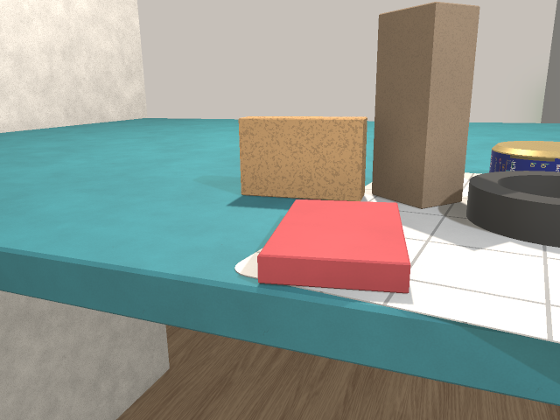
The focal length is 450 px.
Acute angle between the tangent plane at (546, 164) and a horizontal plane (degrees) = 90
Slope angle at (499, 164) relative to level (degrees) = 90
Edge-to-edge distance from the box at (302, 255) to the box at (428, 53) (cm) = 4.4
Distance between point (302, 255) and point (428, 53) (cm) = 18.6
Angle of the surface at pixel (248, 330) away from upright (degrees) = 0
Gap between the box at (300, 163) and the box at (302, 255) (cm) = 5.5
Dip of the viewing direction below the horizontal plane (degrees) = 15
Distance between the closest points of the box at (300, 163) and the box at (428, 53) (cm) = 0.7
